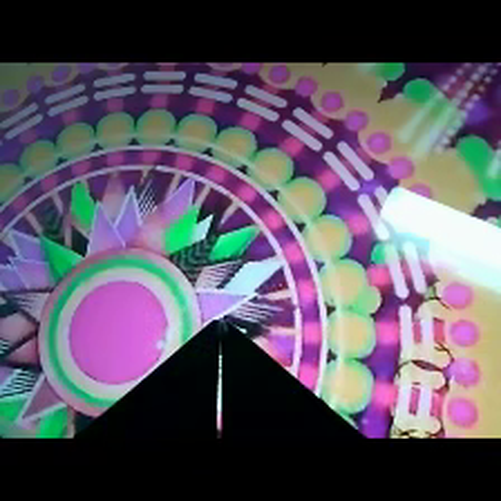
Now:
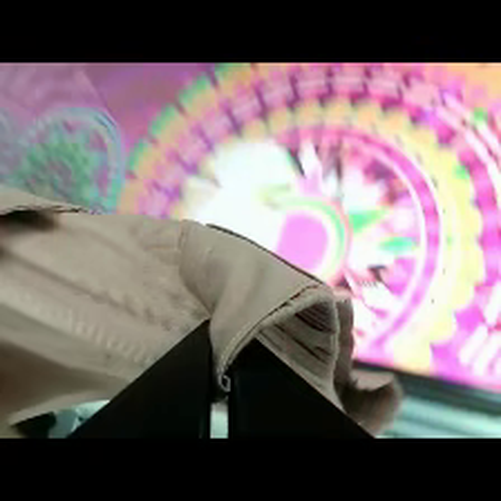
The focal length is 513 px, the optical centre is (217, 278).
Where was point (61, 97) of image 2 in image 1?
out of view
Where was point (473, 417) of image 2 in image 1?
out of view
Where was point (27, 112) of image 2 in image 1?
out of view
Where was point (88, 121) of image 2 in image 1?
out of view
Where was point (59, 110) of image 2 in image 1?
out of view
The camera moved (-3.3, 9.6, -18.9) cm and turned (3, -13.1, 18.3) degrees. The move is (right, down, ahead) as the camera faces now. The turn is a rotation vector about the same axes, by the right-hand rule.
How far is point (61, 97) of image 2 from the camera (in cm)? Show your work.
Match in image 1: out of view, so can't triangulate
Depth ≈ 71.2 cm
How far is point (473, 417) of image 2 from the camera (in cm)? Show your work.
Match in image 1: out of view, so can't triangulate
Depth ≈ 47.6 cm
